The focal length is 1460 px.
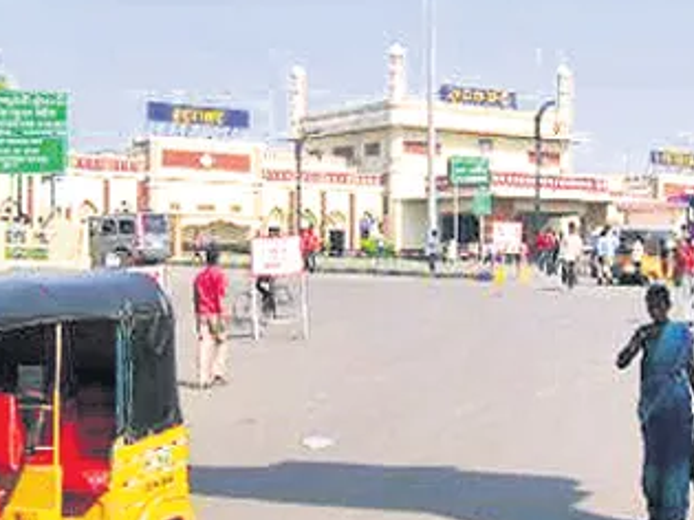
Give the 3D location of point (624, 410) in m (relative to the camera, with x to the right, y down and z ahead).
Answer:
(3.14, 1.70, 16.30)

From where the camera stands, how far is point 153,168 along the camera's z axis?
2922 inches

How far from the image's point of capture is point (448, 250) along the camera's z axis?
222 feet

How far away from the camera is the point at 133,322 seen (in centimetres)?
823

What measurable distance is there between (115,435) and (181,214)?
66.8 meters

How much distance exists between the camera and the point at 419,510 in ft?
35.5

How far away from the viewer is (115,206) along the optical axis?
2907 inches

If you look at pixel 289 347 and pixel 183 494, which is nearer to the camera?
pixel 183 494

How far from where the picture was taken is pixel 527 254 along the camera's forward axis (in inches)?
2624

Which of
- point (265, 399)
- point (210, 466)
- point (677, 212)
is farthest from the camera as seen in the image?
point (677, 212)

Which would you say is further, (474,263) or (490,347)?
(474,263)

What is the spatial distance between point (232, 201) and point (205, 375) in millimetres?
58330

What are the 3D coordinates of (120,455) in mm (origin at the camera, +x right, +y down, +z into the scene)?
(-1219, 1049, 7865)

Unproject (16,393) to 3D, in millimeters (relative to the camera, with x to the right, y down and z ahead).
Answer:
(-1730, 700, 7703)

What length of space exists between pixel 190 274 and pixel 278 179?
32374 mm

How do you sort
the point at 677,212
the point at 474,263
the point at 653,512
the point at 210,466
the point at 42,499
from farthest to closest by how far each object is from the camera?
the point at 677,212
the point at 474,263
the point at 210,466
the point at 653,512
the point at 42,499

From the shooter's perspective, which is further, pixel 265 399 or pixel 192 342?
pixel 192 342

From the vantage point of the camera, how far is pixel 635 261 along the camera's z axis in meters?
41.2

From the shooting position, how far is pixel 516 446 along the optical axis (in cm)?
1392

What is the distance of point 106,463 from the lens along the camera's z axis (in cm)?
801

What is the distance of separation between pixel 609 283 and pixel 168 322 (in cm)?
3375

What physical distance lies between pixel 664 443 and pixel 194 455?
5.42 metres

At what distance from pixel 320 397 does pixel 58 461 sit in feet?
33.3
